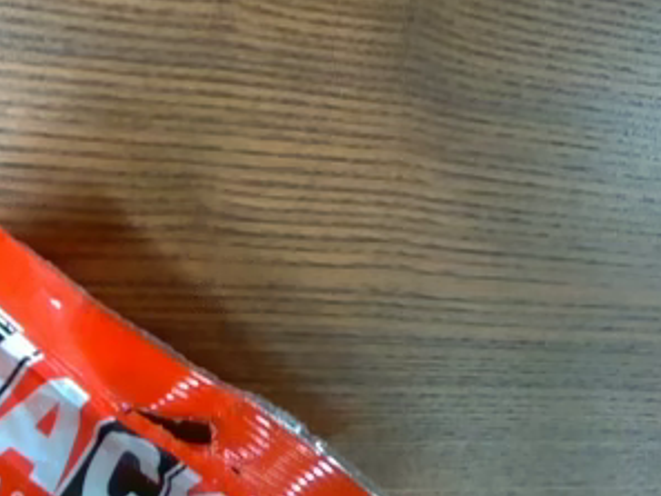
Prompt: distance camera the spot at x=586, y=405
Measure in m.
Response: 0.19

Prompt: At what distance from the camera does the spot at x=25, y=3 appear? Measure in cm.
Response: 12

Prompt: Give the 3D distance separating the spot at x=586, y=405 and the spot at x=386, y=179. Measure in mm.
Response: 86

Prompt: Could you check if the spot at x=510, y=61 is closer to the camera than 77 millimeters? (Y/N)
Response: N

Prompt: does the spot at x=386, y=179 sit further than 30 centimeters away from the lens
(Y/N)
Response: N

